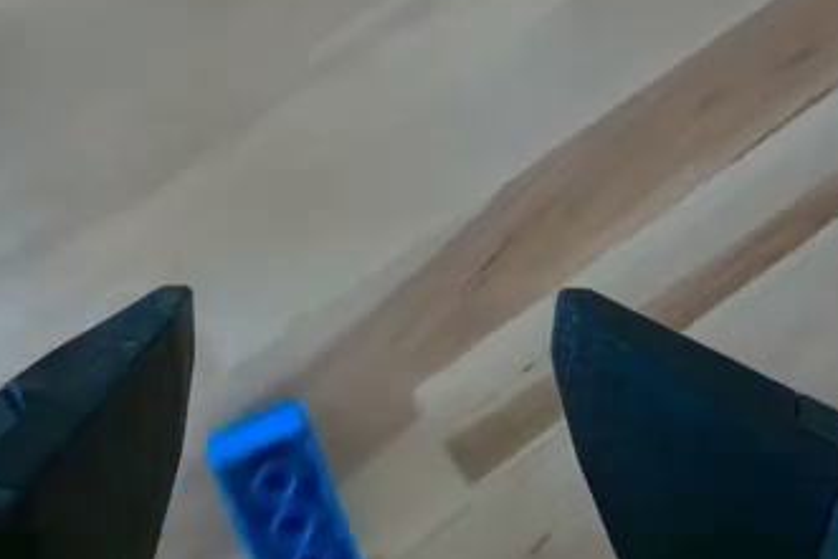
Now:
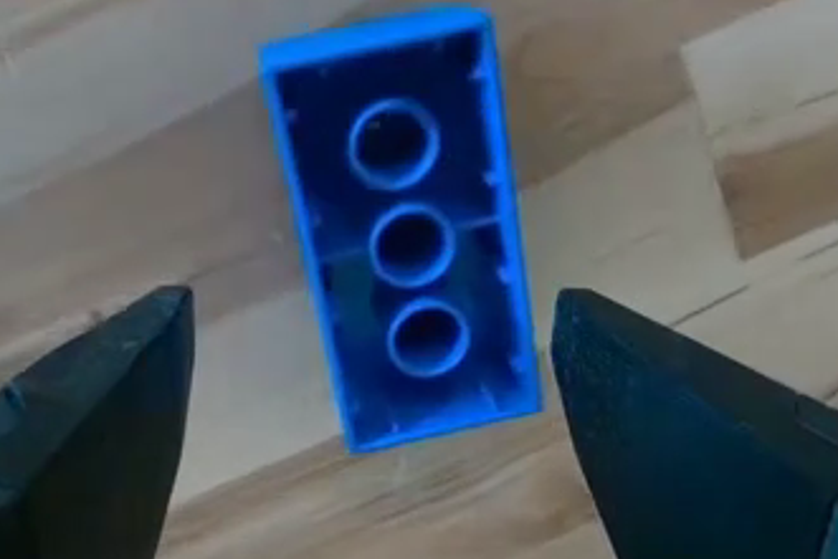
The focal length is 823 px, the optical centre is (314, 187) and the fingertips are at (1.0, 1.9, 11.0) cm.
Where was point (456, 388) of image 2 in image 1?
out of view
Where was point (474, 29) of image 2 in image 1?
[298, 430]
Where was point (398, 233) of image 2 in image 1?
[284, 525]
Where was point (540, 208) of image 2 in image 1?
[350, 492]
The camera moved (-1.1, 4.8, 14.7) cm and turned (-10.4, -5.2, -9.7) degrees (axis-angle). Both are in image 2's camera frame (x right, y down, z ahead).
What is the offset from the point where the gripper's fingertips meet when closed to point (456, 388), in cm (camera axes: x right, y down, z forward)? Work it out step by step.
In image 1: out of view, so can't triangulate
Depth by eye ≈ 12.3 cm
Right of the camera = (x − centre x) × depth ÷ focal length = (456 − 314) × 12.3 ÷ 823 = 2.1 cm
Down from the camera = (y − centre y) × depth ÷ focal length = (388 − 187) × 12.3 ÷ 823 = 3.0 cm
Offset = (right, down, depth) − fingertips = (2.1, 3.0, 12.3) − (1.0, 1.9, 11.0) = (1.1, 1.1, 1.3) cm
Between the fingers? maybe
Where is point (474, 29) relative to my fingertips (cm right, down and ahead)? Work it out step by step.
In image 1: (298, 430)
Lens distortion: small
Without the rotation = (298, 430) rotated by (10.4, 5.2, 9.7) degrees = (345, 275)
Disparity in y = 275 − 29 = 246 px
Pixels from centre = 275 − 187 = 88 px
Depth = (focal length × move down − pixels from centre × move ahead) ÷ disparity = (823 × 4.8 − 88 × 14.7) ÷ 246 = (3950.4 − 1293.6) ÷ 246 = 2656.8 ÷ 246 = 10.8 cm
Right of the camera = (x − centre x) × depth ÷ focal length = (474 − 314) × 10.8 ÷ 823 = 2.1 cm
Down from the camera = (y − centre y) × depth ÷ focal length = (29 − 187) × 10.8 ÷ 823 = -2.1 cm
Offset = (right, down, depth) − fingertips = (2.1, -2.1, 10.8) − (1.0, 1.9, 11.0) = (1.1, -4.0, -0.2) cm
Between the fingers? no
